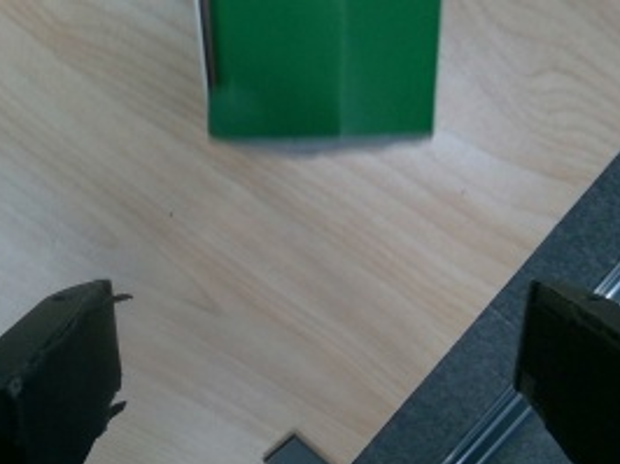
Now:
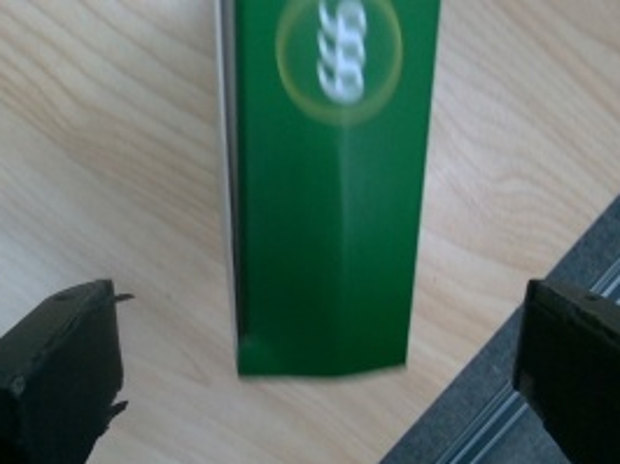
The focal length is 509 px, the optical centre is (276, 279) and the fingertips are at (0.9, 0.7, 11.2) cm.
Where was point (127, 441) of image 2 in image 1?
[135, 378]
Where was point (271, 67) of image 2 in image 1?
out of view
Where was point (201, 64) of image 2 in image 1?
out of view
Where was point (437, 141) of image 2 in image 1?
[461, 26]
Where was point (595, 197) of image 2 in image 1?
out of view
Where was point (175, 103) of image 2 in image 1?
out of view
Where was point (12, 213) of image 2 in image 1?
out of view
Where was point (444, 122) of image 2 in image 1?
[470, 6]
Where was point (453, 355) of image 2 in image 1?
[485, 279]
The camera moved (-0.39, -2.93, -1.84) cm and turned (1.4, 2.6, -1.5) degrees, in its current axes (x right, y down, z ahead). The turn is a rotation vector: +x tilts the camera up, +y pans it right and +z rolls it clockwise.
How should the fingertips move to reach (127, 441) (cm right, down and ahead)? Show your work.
Match in image 1: (135, 378)
Lens distortion: small
Without the rotation = (135, 378) rotated by (-1.4, -2.6, 1.5) degrees = (106, 388)
Shift in y = 388 - 441 = -53 px
Pixels from centre = 388 - 279 = 109 px
Depth = (focal length · move down - pixels from centre · move ahead) / shift = (509 · (-2.93) - 109 · (-1.84)) / (-53) = (-1491.37 - (-200.56)) / (-53) = -1290.81 / (-53) = 24.4 cm
Right of the camera = (x - centre x) · depth / focal length = (127 - 276) · 24.4 / 509 = -7.1 cm
Down from the camera = (y - centre y) · depth / focal length = (441 - 279) · 24.4 / 509 = 7.8 cm
Offset = (right, down, depth) - fingertips = (-7.1, 7.8, 24.4) - (0.9, 0.7, 11.2) = (-8.0, 7.1, 13.2) cm
Would the fingertips close on that exact spot? no
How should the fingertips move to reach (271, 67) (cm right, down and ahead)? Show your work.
Match in image 1: out of view, so can't triangulate
Depth ≈ 6.3 cm
Right of the camera = (x - centre x) · depth / focal length = (271 - 276) · 6.3 / 509 = -0.1 cm
Down from the camera = (y - centre y) · depth / focal length = (67 - 279) · 6.3 / 509 = -2.6 cm
Offset = (right, down, depth) - fingertips = (-0.1, -2.6, 6.3) - (0.9, 0.7, 11.2) = (-1.0, -3.3, -4.9) cm
Would the fingertips close on that exact spot? no
